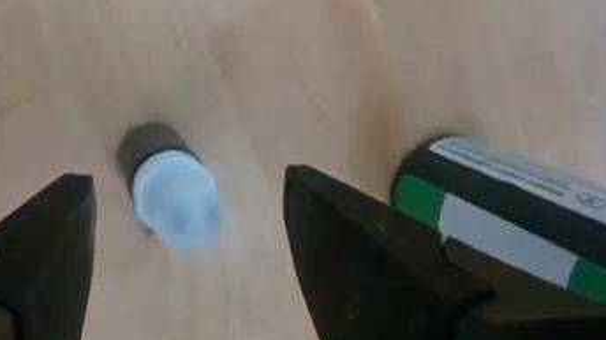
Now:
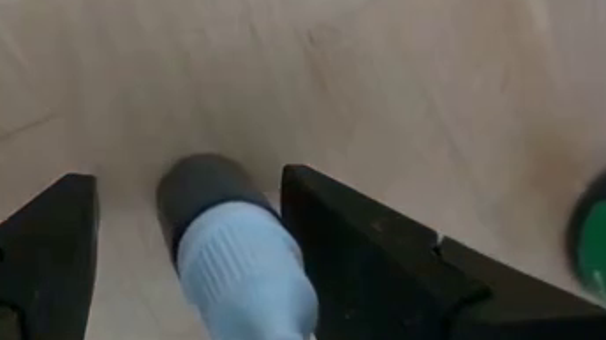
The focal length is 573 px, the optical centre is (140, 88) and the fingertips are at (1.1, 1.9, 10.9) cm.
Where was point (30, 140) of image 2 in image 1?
[17, 115]
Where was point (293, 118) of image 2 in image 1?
[207, 96]
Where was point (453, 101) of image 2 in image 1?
[319, 79]
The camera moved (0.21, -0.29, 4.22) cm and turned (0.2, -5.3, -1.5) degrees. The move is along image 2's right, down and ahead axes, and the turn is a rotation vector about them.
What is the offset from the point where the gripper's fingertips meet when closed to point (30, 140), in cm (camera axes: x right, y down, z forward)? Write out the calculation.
In image 1: (17, 115)
Lens distortion: small
Corrected for the turn = (17, 115) rotated by (-0.2, 5.3, 1.5) degrees = (71, 114)
Disparity in x = 71 − 30 = 41 px
Pixels from centre = 71 − 140 = -69 px
Depth = (focal length × move right − pixels from centre × move ahead) ÷ disparity = (573 × 0.21 − (-69) × 4.22) ÷ 41 = (120.33 − (-291.18)) ÷ 41 = 411.51 ÷ 41 = 10.0 cm
Right of the camera = (x − centre x) × depth ÷ focal length = (30 − 140) × 10.0 ÷ 573 = -1.9 cm
Down from the camera = (y − centre y) × depth ÷ focal length = (140 − 88) × 10.0 ÷ 573 = 0.9 cm
Offset = (right, down, depth) − fingertips = (-1.9, 0.9, 10.0) − (1.1, 1.9, 10.9) = (-3.0, -1.0, -0.9) cm
Between the fingers? maybe
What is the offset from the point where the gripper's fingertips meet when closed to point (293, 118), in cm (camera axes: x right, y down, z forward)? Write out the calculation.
In image 1: (207, 96)
Lens distortion: small
Corrected for the turn = (207, 96) rotated by (-0.2, 5.3, 1.5) degrees = (261, 101)
Disparity in x = 261 − 293 = -32 px
Pixels from centre = 261 − 140 = 121 px
Depth = (focal length × move right − pixels from centre × move ahead) ÷ disparity = (573 × 0.21 − 121 × 4.22) ÷ (-32) = (120.33 − 510.62) ÷ (-32) = -390.29 ÷ (-32) = 12.2 cm
Right of the camera = (x − centre x) × depth ÷ focal length = (293 − 140) × 12.2 ÷ 573 = 3.3 cm
Down from the camera = (y − centre y) × depth ÷ focal length = (118 − 88) × 12.2 ÷ 573 = 0.6 cm
Offset = (right, down, depth) − fingertips = (3.3, 0.6, 12.2) − (1.1, 1.9, 10.9) = (2.2, -1.3, 1.3) cm
Between the fingers? no
